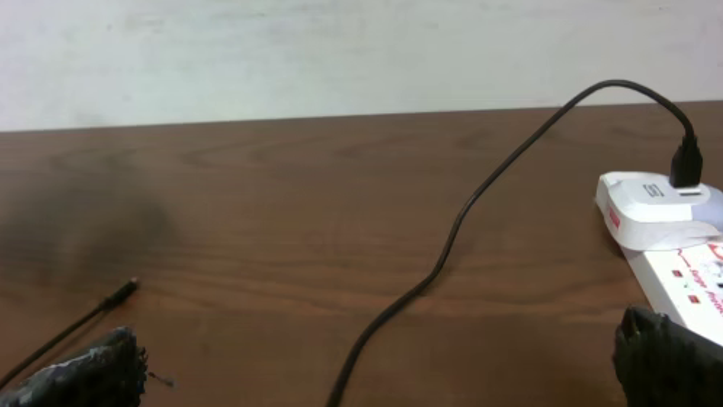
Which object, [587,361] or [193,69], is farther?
[193,69]

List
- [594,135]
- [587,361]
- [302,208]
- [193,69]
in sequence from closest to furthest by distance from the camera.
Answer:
1. [587,361]
2. [302,208]
3. [594,135]
4. [193,69]

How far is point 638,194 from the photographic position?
0.311 m

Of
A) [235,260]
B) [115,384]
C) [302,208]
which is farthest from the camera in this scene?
[302,208]

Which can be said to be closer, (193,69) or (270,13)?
(270,13)

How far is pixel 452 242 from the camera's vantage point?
0.376 metres

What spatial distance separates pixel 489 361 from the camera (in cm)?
28.3

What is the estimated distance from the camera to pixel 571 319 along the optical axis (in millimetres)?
301

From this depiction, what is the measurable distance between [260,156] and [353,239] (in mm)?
207

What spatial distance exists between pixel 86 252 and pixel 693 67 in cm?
67.2

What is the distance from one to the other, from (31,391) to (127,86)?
2.182ft

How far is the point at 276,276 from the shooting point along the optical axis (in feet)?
1.210

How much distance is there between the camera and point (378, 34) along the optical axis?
0.561 m

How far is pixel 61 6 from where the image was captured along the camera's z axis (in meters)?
0.596

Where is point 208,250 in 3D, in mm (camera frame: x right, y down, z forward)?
(-132, 40, 409)

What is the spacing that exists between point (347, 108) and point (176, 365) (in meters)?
0.401

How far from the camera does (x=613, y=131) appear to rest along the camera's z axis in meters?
0.504

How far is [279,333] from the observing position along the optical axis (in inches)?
12.59

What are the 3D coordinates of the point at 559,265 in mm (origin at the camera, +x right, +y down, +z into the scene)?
(145, 45, 343)

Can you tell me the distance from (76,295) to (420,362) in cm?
27.9

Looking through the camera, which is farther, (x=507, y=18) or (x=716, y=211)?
(x=507, y=18)

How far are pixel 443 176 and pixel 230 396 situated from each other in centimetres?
27.9

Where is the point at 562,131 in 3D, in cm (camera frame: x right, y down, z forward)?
(22.4, -8.0, 51.8)
